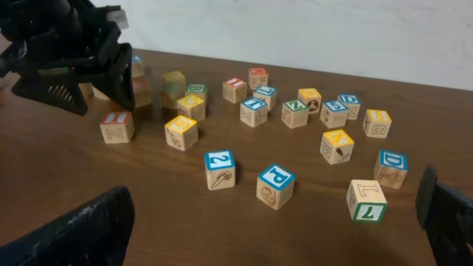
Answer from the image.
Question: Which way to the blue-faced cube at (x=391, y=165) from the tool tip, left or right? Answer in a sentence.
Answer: In the photo, the blue-faced cube at (x=391, y=165) is found to the right of the gripper.

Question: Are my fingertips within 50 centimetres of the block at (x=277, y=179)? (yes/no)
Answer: Yes.

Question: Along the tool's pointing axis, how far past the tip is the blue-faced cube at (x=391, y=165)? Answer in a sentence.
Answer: The forward offset of the blue-faced cube at (x=391, y=165) from the gripper's fingertips along the approach axis is 19.8 centimetres.

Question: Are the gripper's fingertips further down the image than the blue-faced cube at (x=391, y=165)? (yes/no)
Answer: Yes.

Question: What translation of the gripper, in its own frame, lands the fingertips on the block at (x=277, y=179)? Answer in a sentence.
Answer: In the end effector's own frame, reaching the block at (x=277, y=179) takes a move of 0.3 centimetres to the right, 11.7 centimetres down and 16.4 centimetres forward.

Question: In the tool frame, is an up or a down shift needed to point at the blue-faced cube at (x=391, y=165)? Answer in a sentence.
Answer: For pointing at the blue-faced cube at (x=391, y=165), the required vertical shift in the gripper's own frame is down.

